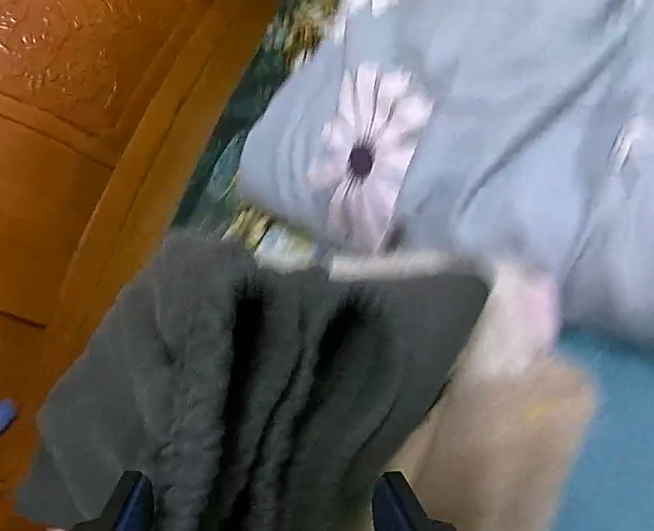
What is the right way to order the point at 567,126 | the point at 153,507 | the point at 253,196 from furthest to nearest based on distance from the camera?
the point at 253,196 > the point at 567,126 > the point at 153,507

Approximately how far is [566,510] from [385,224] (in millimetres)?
215

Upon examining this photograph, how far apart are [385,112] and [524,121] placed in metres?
0.105

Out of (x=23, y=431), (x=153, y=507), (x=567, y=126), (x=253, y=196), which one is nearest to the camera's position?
(x=153, y=507)

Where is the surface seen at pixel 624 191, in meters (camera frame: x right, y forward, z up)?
(0.157, 0.201, 0.048)

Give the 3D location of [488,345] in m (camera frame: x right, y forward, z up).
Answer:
(0.065, 0.173, -0.029)

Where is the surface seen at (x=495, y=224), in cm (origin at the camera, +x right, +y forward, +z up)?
(9.4, 24.3, 2.6)

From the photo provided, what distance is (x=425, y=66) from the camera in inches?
12.24

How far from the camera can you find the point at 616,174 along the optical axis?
20.8cm

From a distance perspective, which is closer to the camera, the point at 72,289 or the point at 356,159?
the point at 356,159

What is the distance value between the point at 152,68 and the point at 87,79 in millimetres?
113

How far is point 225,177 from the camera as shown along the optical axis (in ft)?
2.075

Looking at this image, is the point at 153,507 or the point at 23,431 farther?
the point at 23,431

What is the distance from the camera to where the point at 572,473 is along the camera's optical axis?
220mm

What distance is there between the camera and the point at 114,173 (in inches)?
24.70

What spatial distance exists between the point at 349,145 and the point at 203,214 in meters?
0.350

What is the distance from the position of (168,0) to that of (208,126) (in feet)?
0.823

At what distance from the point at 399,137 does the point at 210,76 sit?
54.6 cm

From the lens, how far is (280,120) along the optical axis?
1.445 ft

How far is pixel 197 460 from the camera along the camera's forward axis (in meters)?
0.099

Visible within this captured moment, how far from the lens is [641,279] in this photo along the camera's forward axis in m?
0.185

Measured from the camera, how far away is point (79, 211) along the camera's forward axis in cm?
59.4

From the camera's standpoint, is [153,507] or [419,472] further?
[419,472]
